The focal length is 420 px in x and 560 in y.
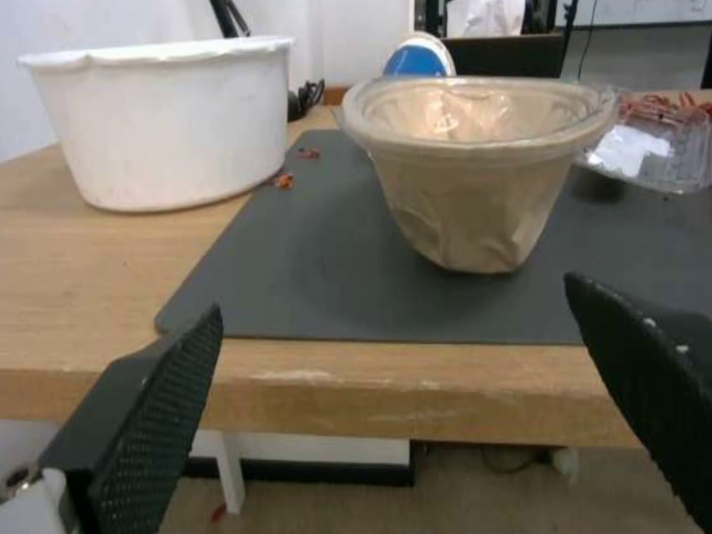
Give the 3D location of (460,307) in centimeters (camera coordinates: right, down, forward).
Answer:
(5.2, 1.5, 21.0)

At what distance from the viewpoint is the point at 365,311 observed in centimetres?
21.0

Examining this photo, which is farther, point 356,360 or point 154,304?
point 154,304

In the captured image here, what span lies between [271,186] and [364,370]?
229 millimetres

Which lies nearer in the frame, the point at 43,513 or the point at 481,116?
the point at 43,513

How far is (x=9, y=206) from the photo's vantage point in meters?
0.369

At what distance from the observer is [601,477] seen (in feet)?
3.488

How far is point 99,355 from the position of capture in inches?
7.62

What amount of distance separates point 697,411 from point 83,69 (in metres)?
0.344

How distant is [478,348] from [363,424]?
0.184 ft

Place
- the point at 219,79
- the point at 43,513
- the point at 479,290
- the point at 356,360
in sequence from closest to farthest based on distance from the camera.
the point at 43,513
the point at 356,360
the point at 479,290
the point at 219,79

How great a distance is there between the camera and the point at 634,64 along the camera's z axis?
2500mm

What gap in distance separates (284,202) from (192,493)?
94.7 centimetres

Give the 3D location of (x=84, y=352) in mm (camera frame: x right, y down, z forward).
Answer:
(-129, 30, 197)

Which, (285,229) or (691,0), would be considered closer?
(285,229)

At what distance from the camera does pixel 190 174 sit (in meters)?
0.325

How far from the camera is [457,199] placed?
191 mm

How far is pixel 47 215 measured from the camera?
0.345m

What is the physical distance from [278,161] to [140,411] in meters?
0.333

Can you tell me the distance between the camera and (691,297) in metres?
0.206

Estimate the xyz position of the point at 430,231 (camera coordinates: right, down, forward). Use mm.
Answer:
(38, -14, 216)

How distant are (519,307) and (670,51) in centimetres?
303.9

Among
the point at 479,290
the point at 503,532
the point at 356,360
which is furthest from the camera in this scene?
the point at 503,532
